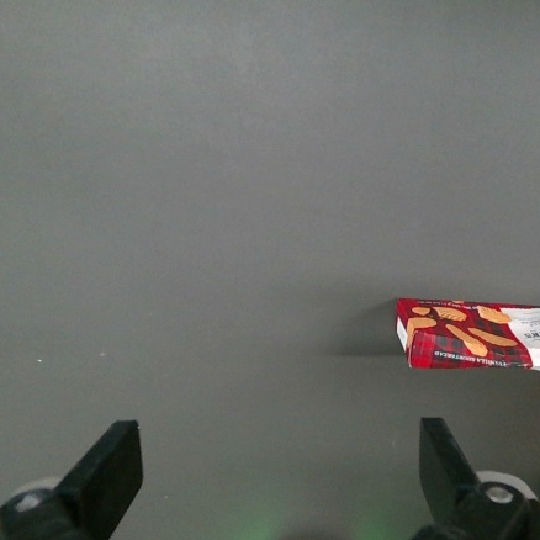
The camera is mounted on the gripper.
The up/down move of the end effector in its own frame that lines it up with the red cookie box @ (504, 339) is 7.8 cm down.
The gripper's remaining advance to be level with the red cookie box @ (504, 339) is 33.5 cm.
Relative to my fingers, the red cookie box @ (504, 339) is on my right.
